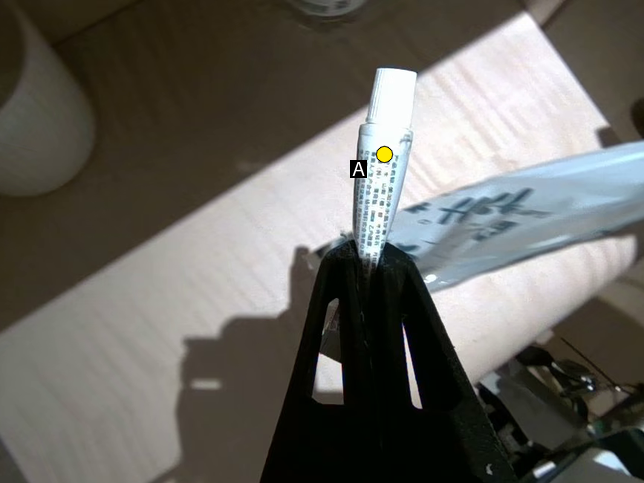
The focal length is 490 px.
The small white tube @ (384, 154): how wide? Maybe 12 mm.
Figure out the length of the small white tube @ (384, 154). It measures roughly 47 mm.
